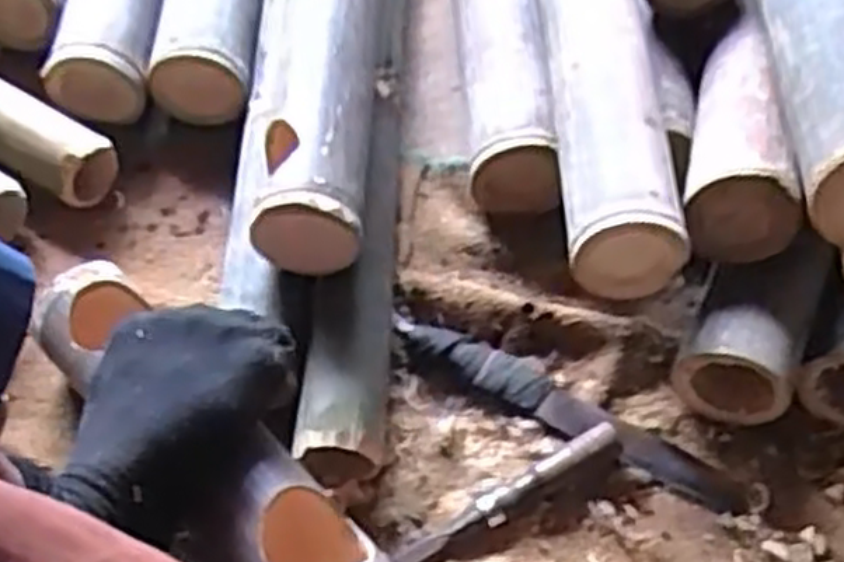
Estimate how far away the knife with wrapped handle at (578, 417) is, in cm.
74.2
